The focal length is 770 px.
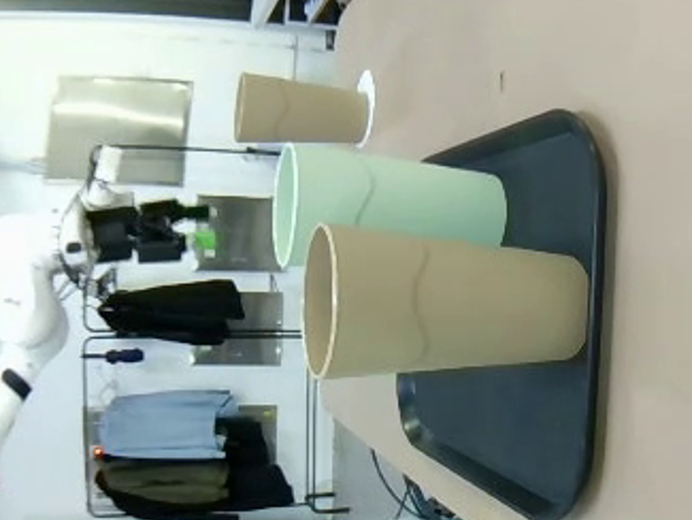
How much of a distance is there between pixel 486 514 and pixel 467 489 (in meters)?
0.038

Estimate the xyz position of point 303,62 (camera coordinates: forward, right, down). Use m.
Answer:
(4.396, -0.267, -1.139)

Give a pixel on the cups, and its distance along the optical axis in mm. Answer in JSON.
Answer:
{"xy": [437, 301], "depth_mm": 403}

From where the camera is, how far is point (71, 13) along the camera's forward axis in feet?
13.825

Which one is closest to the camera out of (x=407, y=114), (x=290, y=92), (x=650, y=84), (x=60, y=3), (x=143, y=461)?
(x=650, y=84)

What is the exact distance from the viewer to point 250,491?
4.135 m

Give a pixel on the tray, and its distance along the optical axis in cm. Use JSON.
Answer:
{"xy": [522, 427], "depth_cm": 50.7}

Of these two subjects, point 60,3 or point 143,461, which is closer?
point 143,461

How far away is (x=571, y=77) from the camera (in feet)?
1.571

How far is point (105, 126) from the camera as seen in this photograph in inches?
164.19

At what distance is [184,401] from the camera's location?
13.537 ft

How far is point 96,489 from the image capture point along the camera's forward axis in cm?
411.6

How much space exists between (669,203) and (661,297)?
0.049 meters

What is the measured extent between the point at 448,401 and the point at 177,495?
3.604m

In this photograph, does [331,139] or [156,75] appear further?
[156,75]

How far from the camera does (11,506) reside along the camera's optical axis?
4012 millimetres

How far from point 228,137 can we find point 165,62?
1.923ft

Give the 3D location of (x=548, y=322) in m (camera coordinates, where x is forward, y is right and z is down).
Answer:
(0.428, 0.115, 0.035)

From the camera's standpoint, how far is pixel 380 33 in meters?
0.919
